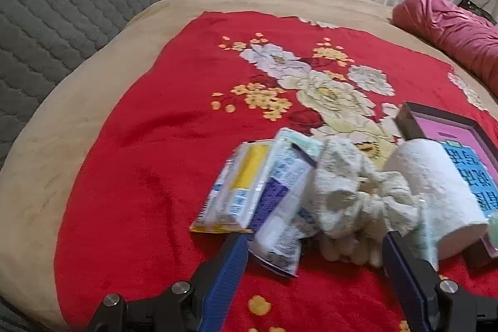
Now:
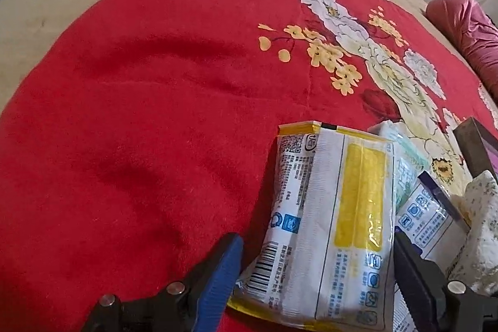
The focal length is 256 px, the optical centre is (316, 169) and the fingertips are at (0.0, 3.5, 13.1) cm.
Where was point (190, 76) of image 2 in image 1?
[174, 134]
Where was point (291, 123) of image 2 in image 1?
[230, 146]
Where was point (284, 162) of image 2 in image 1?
[225, 164]
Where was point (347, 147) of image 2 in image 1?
[249, 149]
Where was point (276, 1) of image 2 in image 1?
[227, 70]
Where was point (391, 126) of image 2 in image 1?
[287, 130]
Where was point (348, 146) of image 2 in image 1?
[249, 148]
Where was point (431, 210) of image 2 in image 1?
[296, 166]
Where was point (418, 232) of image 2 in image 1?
[286, 178]
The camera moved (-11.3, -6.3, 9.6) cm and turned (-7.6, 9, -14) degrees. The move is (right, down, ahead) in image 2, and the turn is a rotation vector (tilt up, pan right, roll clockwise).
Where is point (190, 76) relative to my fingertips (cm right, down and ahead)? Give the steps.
In image 1: (174, 134)
Lens distortion: too large to triangulate
Estimated depth: about 14.2 cm
Right of the camera: about -8.1 cm
Down from the camera: about -6.0 cm
From the fingertips = (right, down, depth) - fingertips = (-8.1, -6.0, 14.2) - (0.0, 3.5, 13.1) = (-8.1, -9.5, 1.1) cm
Would closing now pinch that exact spot? no
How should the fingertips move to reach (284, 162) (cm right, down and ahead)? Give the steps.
In image 1: (225, 164)
Lens distortion: too large to triangulate
Estimated depth: about 13.3 cm
Right of the camera = (x - centre x) * depth / focal length = (284 - 316) * 13.3 / 256 = -1.7 cm
Down from the camera = (y - centre y) * depth / focal length = (162 - 169) * 13.3 / 256 = -0.4 cm
From the fingertips = (right, down, depth) - fingertips = (-1.7, -0.4, 13.3) - (0.0, 3.5, 13.1) = (-1.7, -3.9, 0.2) cm
Would closing now pinch that exact spot? no
